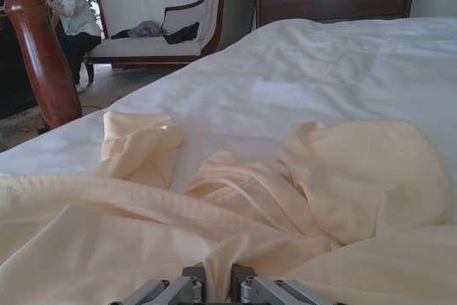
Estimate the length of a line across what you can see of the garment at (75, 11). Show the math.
Actual span ≈ 31.5 cm
Endpoints: (59, 17), (89, 7)
Span in the image = √((89 - 59)² + (17 - 7)²) = 32 px
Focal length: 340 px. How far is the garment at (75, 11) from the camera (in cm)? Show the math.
Distance = focal length × actual span / span in the image = 340 × 31.5 / 32 = 334.7 cm
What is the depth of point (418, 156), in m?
0.33
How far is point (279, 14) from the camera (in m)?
2.79
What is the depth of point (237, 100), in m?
0.64
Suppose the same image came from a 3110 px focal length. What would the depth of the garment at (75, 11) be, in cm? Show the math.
Distance = focal length × actual span / span in the image = 3110 × 31.5 / 32 = 3061.4 cm
